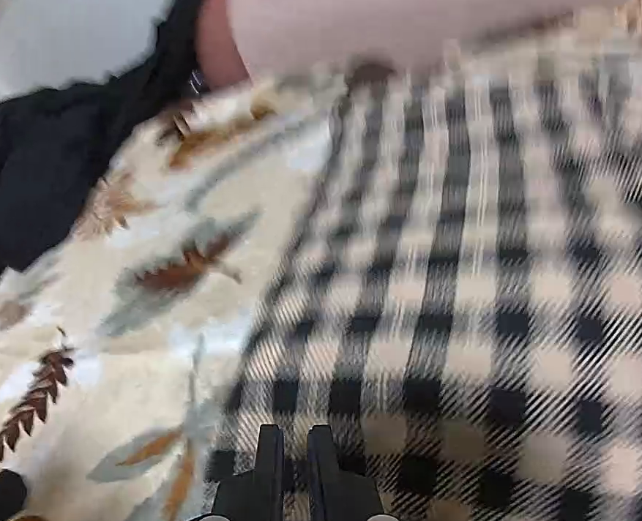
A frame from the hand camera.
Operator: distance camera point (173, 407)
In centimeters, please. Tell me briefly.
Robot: Point (173, 407) appears at a camera distance of 25.2 cm.
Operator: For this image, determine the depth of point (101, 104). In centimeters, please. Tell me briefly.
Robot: Along the camera's viewing axis, point (101, 104) is 58.4 cm out.
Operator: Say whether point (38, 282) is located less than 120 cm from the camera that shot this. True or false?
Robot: true
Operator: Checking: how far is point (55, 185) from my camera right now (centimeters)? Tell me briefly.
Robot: In this image, the depth of point (55, 185) is roughly 54.3 cm.
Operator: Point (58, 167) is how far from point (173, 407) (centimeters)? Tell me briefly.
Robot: Point (173, 407) and point (58, 167) are 46.1 cm apart.
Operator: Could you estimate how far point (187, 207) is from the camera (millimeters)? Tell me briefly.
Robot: The z-distance from the camera to point (187, 207) is 448 mm.
